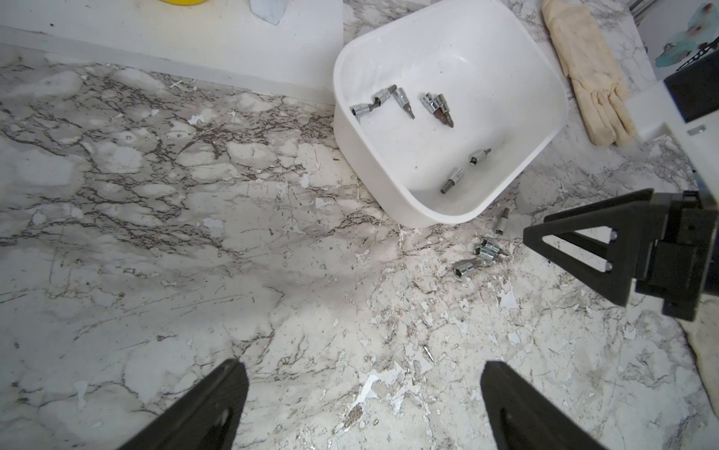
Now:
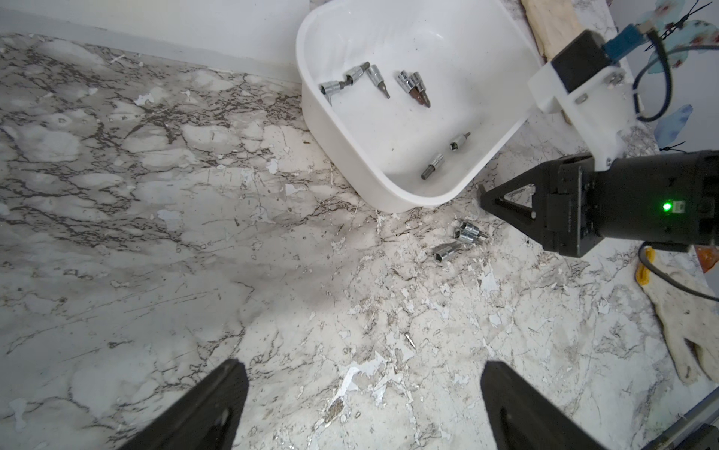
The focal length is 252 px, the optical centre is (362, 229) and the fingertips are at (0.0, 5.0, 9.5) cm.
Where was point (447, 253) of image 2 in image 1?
[467, 269]
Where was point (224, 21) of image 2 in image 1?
[268, 50]
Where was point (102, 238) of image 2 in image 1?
[156, 241]
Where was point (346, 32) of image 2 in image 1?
[378, 58]
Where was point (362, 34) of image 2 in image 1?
[392, 60]
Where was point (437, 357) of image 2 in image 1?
[455, 371]
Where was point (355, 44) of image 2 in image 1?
[385, 69]
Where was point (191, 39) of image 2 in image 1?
[239, 67]
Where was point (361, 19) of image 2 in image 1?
[391, 47]
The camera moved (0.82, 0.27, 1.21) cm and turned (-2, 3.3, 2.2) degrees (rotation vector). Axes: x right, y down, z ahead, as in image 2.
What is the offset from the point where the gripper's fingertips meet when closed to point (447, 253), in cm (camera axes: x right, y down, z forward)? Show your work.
Match in image 1: (467, 269)
Lens distortion: small
Corrected for the turn = (467, 269) rotated by (2, -3.3, -2.2) degrees = (451, 256)
Parallax in x = 451 - 447 = 4 px, too small to triangulate
Depth ~ 24.6 cm
Right of the camera = (x - centre x) * depth / focal length = (447 - 362) * 24.6 / 252 = 8.3 cm
Down from the camera = (y - centre y) * depth / focal length = (253 - 229) * 24.6 / 252 = 2.3 cm
From the fingertips = (right, down, depth) - fingertips = (8.3, 2.3, 24.6) - (0.0, 5.0, 9.5) = (8.3, -2.7, 15.1) cm
Is that point where the fingertips would close? no
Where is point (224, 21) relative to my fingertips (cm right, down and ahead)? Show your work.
Match in image 1: (268, 50)
Lens distortion: small
Corrected for the turn = (268, 50) rotated by (2, -3.3, -2.2) degrees = (241, 36)
Parallax in x = 241 - 224 = 17 px
Pixels from centre = 241 - 362 = -121 px
Depth = (focal length * move right - pixels from centre * move ahead) / parallax = (252 * 0.82 - (-121) * 1.21) / 17 = (206.64 - (-146.41)) / 17 = 353.05 / 17 = 20.8 cm
Right of the camera ~ -11.4 cm
Down from the camera ~ -16.1 cm
From the fingertips = (right, down, depth) - fingertips = (-11.4, -16.1, 20.8) - (0.0, 5.0, 9.5) = (-11.4, -21.1, 11.3) cm
Is that point where the fingertips would close? no
